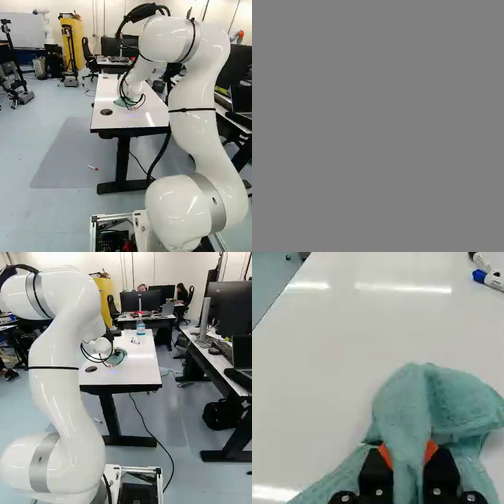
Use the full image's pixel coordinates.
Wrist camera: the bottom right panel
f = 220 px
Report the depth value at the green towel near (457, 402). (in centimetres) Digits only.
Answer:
18.3
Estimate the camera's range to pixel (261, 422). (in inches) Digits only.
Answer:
9.7
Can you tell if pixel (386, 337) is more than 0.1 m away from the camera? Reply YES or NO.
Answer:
YES
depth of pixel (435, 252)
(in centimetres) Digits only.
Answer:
50.7
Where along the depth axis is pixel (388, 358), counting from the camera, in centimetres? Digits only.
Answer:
29.5
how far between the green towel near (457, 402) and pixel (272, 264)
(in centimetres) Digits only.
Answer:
285.0
